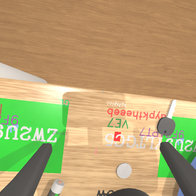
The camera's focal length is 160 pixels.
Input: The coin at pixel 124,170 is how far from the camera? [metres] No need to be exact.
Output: 0.23 metres.
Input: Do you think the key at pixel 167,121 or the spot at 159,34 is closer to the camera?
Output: The key at pixel 167,121.
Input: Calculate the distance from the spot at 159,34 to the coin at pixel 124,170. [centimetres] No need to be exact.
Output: 110 centimetres.
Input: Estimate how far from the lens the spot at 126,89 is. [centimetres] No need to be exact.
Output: 108 centimetres.
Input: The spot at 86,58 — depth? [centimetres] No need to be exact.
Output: 104 centimetres.
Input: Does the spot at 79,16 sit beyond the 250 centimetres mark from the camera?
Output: No.
